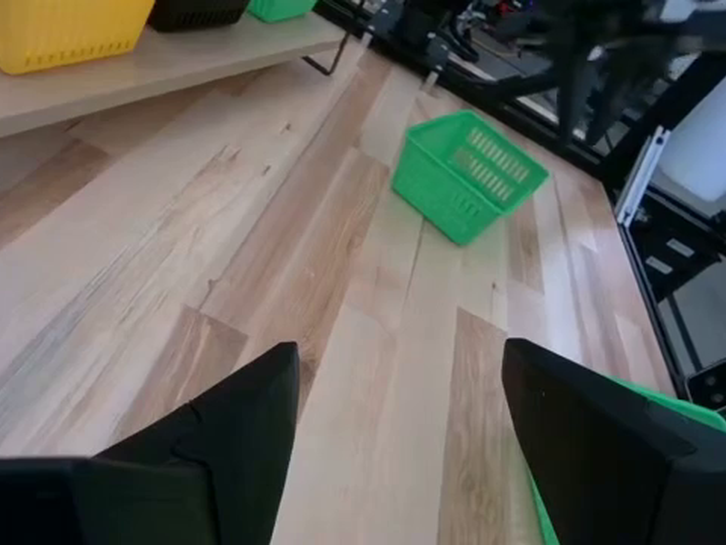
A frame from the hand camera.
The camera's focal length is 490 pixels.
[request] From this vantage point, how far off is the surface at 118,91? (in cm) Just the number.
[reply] 29.8
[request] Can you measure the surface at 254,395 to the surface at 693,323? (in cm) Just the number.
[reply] 331.3
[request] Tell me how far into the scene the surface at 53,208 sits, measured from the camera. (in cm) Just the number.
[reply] 27.4
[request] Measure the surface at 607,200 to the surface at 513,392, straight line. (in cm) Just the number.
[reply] 71.0
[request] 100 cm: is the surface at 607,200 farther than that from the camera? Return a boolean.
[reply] False
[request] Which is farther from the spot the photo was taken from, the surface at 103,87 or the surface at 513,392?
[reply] surface at 103,87
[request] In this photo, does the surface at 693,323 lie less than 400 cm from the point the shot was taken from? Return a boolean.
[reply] True
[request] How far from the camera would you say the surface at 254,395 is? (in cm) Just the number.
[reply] 7.6
